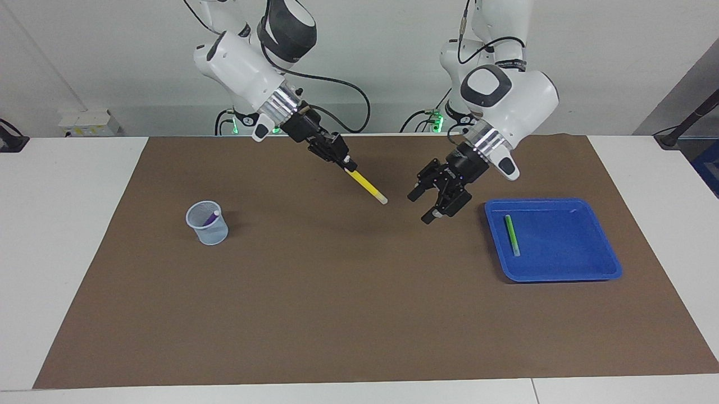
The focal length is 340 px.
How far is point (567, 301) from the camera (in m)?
0.90
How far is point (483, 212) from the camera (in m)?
1.04
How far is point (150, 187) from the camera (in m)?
1.09
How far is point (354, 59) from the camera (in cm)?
169.0
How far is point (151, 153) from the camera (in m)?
1.18
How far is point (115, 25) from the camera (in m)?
1.50
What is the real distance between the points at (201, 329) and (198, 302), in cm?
7.2
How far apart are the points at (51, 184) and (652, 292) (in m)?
1.79
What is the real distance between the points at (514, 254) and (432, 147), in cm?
46.1
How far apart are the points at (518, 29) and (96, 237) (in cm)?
121.4
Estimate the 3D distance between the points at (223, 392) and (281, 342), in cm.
15.5
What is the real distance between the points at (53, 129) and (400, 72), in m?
1.94
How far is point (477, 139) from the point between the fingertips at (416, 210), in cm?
19.0
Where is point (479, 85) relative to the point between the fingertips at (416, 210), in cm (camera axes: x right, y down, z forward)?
11.2, -24.5, -6.6
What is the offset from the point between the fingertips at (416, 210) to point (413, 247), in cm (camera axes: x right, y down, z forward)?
3.2, 11.3, 25.4
